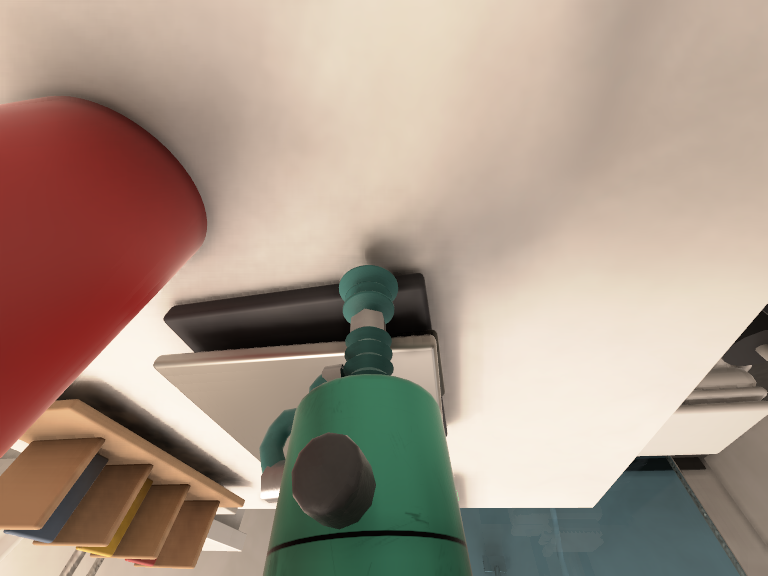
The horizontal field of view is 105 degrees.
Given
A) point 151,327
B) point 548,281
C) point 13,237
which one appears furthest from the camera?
point 151,327

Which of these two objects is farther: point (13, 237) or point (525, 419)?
point (525, 419)

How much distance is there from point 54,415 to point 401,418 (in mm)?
288

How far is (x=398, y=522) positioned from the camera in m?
0.049

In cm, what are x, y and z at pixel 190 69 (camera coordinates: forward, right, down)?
(9.4, -6.2, -7.0)

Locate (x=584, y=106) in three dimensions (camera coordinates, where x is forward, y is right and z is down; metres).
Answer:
(0.096, 0.065, -0.059)

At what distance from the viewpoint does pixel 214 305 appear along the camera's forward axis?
0.154 meters

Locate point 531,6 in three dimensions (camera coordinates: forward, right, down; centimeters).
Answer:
(8.1, 4.1, -7.8)

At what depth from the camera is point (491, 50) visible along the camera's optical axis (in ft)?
0.288

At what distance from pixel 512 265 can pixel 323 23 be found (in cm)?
11.4

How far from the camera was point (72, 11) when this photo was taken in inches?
3.40

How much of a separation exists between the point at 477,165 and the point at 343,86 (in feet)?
0.175

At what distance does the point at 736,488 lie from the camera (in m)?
2.020

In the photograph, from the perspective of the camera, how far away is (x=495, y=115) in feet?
0.324

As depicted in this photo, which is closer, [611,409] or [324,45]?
[324,45]

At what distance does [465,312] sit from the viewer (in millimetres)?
159

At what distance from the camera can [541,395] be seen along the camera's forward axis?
20.8 cm

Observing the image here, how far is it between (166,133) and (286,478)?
0.396 feet

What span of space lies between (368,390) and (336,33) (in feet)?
0.330

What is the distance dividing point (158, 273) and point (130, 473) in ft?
0.896

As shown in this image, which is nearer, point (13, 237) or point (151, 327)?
point (13, 237)

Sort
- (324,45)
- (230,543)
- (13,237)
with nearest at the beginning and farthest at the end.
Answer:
(13,237) < (324,45) < (230,543)

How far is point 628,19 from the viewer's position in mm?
82
